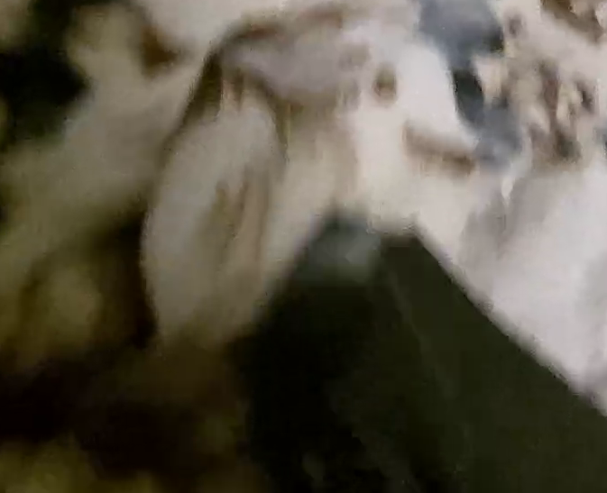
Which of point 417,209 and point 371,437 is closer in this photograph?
point 371,437

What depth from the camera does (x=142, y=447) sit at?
109 millimetres

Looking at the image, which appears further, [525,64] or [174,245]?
[525,64]

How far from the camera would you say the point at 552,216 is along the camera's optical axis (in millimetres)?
170

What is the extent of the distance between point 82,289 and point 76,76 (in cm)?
6.2

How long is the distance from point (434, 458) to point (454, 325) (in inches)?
1.47

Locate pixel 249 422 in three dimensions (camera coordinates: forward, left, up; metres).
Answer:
(0.118, 0.013, -0.038)

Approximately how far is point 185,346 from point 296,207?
45 mm

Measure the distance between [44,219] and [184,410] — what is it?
57mm

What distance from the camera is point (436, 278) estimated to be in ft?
0.471

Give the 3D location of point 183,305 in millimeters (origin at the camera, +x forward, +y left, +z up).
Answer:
(125, 28, -13)

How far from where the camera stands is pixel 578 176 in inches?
7.21

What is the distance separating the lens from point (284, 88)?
155mm

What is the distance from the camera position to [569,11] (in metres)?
0.230

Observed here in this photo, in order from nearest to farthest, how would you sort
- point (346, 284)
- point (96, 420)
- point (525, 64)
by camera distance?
point (96, 420) → point (346, 284) → point (525, 64)

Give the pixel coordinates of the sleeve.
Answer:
(528, 458)

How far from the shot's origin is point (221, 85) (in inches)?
5.91

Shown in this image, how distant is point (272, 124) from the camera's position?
14.9 cm
